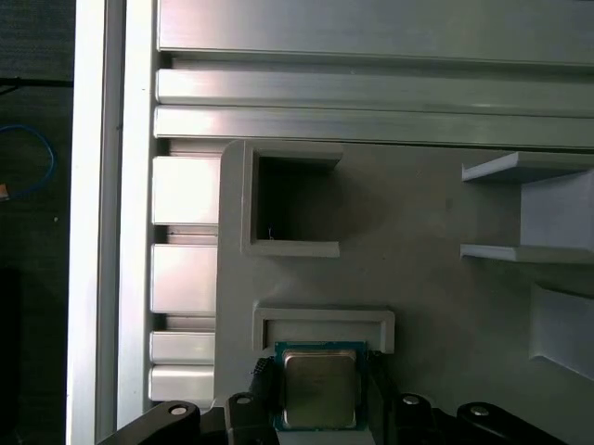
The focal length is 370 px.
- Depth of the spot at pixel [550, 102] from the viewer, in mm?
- The spot at pixel [550, 102] sits about 171 mm away.
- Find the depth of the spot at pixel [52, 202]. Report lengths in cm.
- Depth: 99.4 cm.
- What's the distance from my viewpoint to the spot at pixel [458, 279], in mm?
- I'd say 163 mm.
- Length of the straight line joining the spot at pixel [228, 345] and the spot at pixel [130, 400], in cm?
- Roughly 5.4 cm in a straight line.
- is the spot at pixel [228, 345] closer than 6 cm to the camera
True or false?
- False
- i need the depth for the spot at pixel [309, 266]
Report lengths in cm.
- It's 16.0 cm away.
